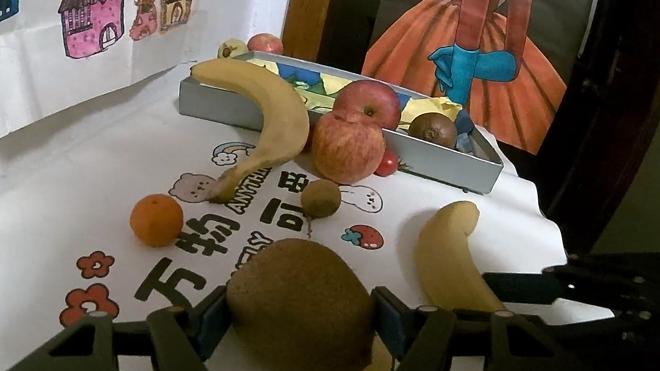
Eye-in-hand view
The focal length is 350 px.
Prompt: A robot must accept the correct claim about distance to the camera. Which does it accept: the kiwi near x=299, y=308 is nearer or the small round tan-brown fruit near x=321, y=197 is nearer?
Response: the kiwi is nearer

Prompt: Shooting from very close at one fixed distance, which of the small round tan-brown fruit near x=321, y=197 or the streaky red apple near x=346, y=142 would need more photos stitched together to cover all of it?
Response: the streaky red apple

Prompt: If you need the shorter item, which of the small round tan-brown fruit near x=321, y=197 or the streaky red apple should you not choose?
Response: the streaky red apple

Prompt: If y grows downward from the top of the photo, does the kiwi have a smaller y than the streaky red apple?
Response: no

